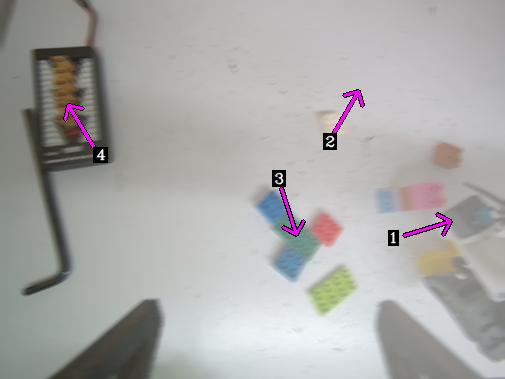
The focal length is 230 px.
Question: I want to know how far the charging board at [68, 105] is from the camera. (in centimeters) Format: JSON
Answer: {"value_cm": 28.5}

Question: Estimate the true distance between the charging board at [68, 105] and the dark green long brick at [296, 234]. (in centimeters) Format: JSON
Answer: {"value_cm": 31.9}

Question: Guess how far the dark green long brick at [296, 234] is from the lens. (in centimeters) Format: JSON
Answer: {"value_cm": 30.2}

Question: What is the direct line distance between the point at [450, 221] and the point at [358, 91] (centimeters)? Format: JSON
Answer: {"value_cm": 22.6}

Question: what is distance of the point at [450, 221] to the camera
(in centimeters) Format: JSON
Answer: {"value_cm": 23.9}

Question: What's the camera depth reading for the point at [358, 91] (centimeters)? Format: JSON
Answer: {"value_cm": 35.8}

